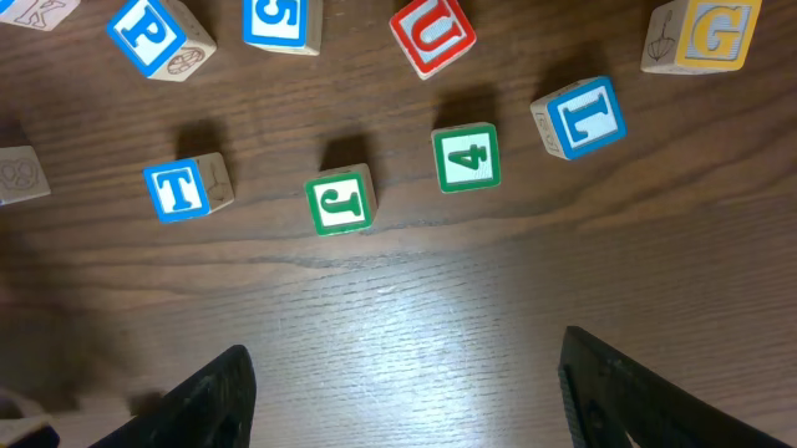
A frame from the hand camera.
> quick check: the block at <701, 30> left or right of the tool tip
right
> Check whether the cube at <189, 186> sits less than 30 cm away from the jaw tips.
Yes
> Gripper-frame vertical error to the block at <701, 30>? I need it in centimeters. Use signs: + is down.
-7.5
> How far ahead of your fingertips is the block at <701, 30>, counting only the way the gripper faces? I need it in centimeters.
12.3
